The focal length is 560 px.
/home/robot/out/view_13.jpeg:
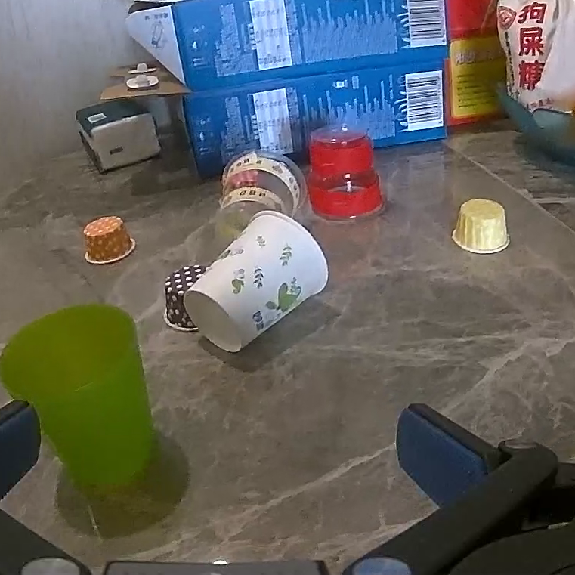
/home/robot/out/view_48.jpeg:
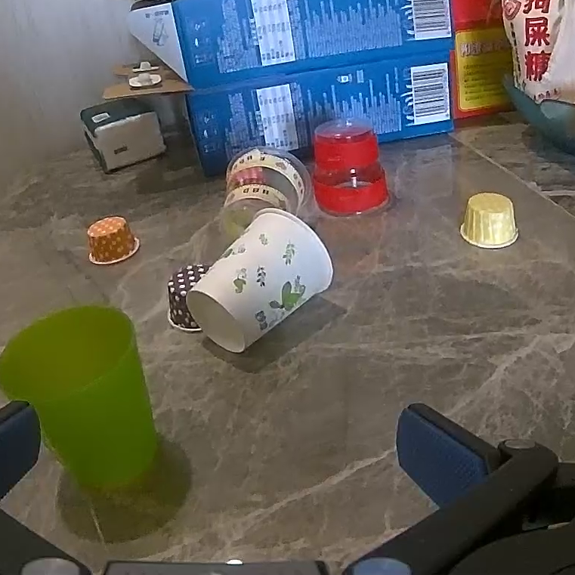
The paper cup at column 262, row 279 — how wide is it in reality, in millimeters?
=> 60 millimeters
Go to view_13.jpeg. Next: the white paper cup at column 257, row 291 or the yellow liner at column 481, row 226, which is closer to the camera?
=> the white paper cup
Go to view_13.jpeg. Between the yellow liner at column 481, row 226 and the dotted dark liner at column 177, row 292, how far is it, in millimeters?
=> 253 millimeters
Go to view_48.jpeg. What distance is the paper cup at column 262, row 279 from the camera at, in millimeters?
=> 360 millimeters
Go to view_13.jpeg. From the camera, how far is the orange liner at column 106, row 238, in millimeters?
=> 522 millimeters
